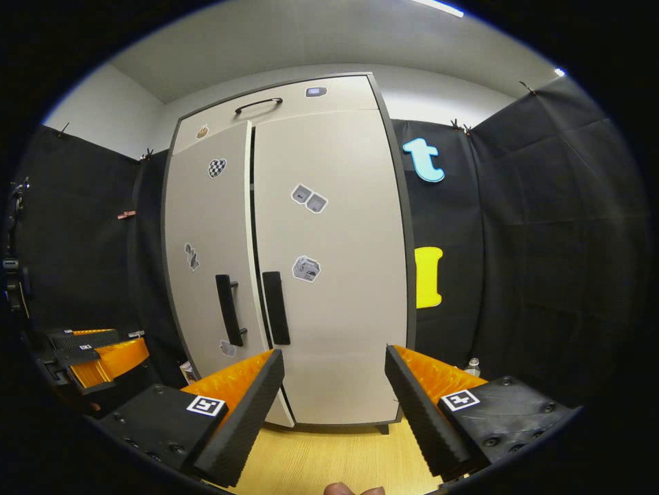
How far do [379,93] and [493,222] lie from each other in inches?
36.58

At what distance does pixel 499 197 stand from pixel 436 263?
52.0 centimetres

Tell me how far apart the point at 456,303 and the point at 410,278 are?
0.840 metres

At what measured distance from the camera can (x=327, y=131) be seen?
0.356 meters

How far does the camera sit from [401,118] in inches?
40.67

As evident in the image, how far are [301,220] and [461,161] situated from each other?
1147mm

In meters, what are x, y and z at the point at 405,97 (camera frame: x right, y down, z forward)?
(0.492, -1.101, 1.053)

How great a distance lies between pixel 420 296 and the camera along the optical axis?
0.958m

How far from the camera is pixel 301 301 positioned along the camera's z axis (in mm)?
349

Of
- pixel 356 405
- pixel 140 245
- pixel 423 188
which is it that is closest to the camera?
pixel 356 405

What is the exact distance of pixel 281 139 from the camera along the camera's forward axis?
1.172ft

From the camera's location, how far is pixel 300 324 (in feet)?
1.143

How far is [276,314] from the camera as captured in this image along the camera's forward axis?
332 mm

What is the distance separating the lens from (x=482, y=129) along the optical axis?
861 millimetres

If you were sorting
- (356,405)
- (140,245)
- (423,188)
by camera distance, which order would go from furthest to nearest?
(423,188) → (140,245) → (356,405)

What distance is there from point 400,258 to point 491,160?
3.462 ft

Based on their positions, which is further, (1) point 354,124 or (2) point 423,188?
(2) point 423,188

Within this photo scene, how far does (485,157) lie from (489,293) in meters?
0.835

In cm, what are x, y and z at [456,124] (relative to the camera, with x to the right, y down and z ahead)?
(81.7, -90.4, 102.8)

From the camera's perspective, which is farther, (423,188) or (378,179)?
(423,188)

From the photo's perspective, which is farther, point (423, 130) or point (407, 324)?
point (423, 130)

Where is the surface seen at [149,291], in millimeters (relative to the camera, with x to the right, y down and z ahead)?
(-725, 194, 654)

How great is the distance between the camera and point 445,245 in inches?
38.33
